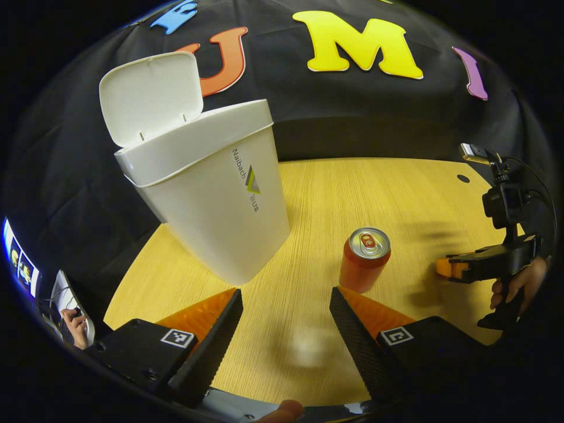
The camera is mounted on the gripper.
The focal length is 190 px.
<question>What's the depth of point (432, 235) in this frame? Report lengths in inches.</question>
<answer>Approximately 12.1 inches.</answer>
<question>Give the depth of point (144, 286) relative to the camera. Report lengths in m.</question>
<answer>Approximately 0.310 metres.</answer>
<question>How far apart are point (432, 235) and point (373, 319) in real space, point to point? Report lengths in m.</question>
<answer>Approximately 0.348 metres.</answer>
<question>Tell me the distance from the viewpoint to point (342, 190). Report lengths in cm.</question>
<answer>Approximately 48.1 centimetres.</answer>
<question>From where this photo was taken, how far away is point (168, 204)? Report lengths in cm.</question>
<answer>Approximately 17.1 centimetres.</answer>
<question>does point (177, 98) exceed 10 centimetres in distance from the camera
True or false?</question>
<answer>True.</answer>
